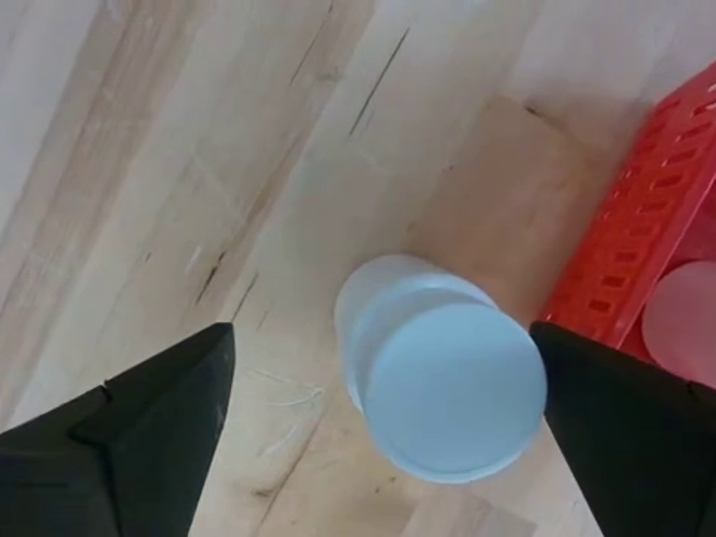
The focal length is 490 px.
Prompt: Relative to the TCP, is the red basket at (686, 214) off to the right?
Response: Yes.

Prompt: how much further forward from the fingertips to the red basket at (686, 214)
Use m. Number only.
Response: 0.007

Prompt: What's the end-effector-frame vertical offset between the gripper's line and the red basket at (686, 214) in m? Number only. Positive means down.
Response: -0.030

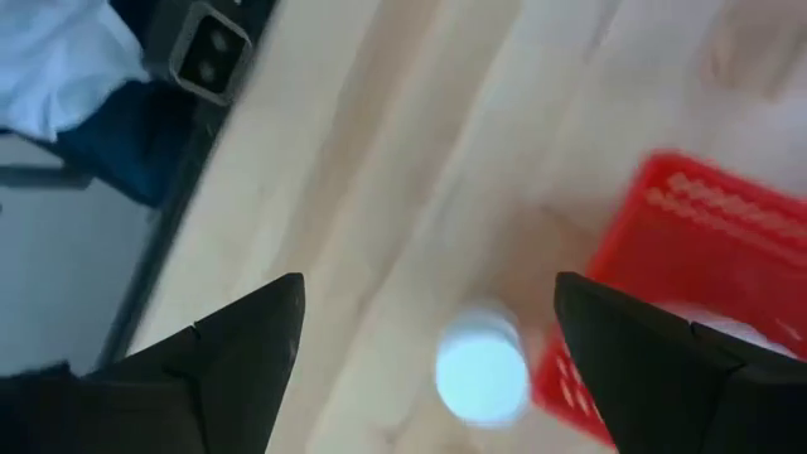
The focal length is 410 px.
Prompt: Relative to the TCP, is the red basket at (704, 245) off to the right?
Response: Yes.

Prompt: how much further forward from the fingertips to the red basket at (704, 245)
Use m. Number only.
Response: 0.088

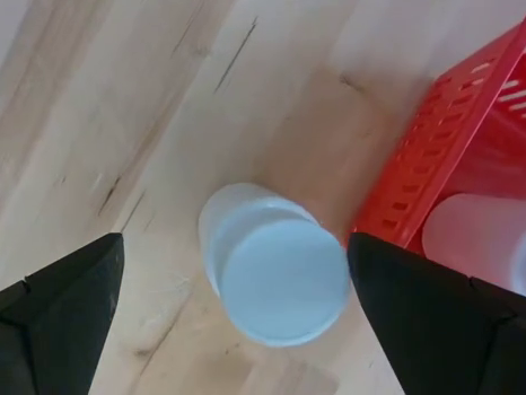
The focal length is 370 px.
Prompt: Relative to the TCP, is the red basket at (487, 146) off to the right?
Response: Yes.

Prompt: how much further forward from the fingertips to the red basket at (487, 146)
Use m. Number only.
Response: 0.069

